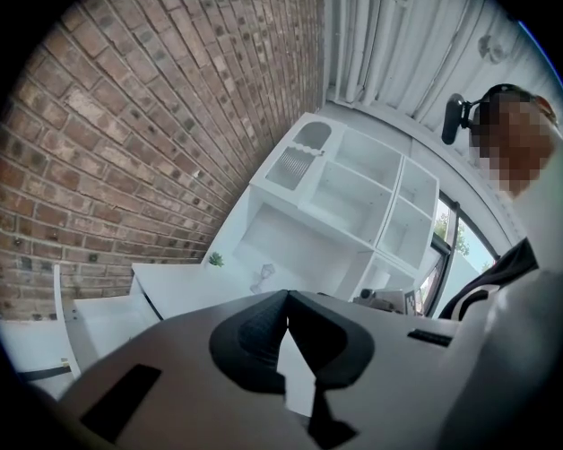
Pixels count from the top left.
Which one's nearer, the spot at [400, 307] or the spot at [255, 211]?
spot at [400, 307]
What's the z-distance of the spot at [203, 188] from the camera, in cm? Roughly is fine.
60
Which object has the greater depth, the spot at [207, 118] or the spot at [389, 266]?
spot at [389, 266]
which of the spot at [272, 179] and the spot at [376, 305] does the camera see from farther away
spot at [272, 179]
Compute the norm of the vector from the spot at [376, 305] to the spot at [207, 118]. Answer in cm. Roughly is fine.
76
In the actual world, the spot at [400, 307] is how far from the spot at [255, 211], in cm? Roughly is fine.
86
